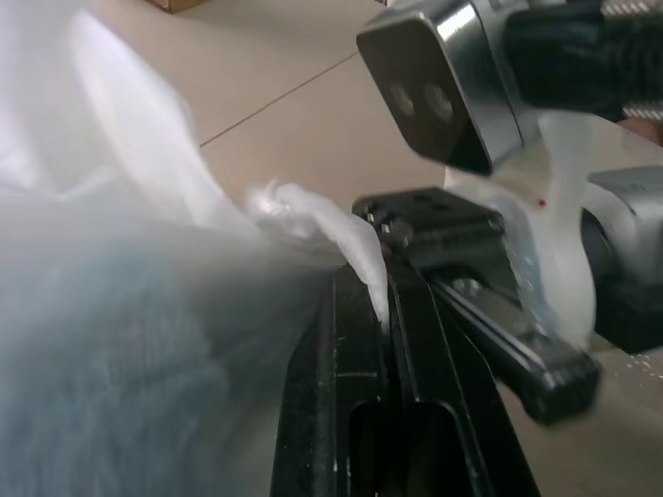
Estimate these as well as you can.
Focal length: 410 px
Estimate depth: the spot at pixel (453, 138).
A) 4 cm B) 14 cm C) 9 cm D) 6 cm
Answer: C)
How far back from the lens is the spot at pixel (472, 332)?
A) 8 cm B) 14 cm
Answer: A)
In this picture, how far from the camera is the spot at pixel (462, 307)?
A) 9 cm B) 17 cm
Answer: A)
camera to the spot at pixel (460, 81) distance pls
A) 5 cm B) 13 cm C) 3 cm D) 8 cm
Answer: D)
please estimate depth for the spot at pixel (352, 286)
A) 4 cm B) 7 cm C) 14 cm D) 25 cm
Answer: B)
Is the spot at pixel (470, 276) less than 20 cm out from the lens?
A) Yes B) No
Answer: A)
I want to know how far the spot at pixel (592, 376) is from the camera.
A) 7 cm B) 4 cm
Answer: A)
